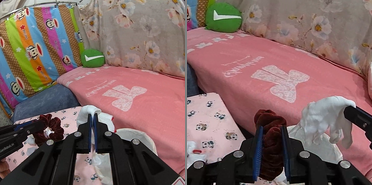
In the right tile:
Tell me the distance from the camera to the spot at (x=221, y=157).
Answer: 29.8 centimeters
Tell me the distance from the camera to the green round pillow at pixel (x=223, y=17).
Answer: 96.4 centimeters
Tell me the distance from the camera to the pink blanket at pixel (x=291, y=66).
Answer: 73.5 centimeters
Tell me the distance from the camera to the spot at (x=237, y=92).
Answer: 51.4 centimeters
